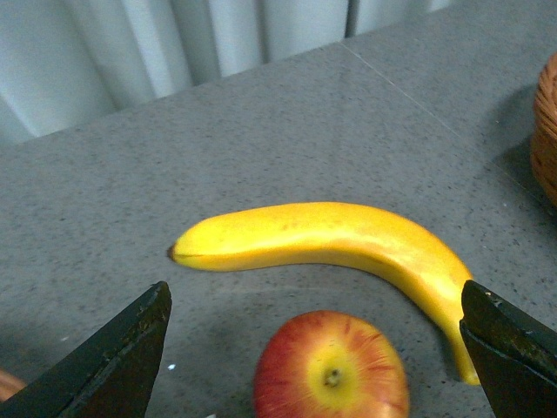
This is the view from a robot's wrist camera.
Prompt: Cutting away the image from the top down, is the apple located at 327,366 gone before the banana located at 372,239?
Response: No

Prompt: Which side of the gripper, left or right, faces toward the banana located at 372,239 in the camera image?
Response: Right

